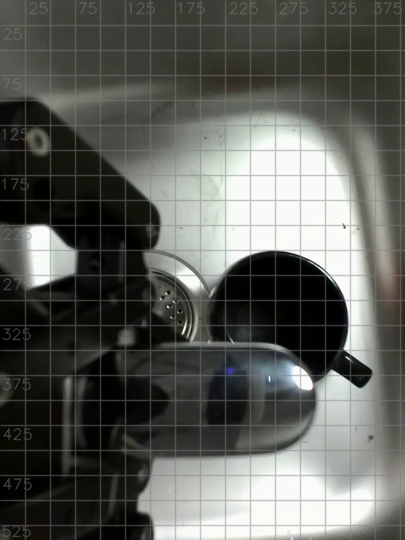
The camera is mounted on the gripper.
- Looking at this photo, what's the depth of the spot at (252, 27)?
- 32.6 cm
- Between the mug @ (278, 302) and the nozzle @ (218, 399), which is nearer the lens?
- the nozzle
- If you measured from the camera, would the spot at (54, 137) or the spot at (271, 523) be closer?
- the spot at (54, 137)
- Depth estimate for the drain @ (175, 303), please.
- 39.5 cm
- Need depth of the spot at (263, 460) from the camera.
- 37.8 cm
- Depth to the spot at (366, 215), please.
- 39.0 cm
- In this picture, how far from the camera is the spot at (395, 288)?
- 38.3 cm
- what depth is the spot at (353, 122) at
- 38.7 cm
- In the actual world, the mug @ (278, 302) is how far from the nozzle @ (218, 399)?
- 22.1 cm
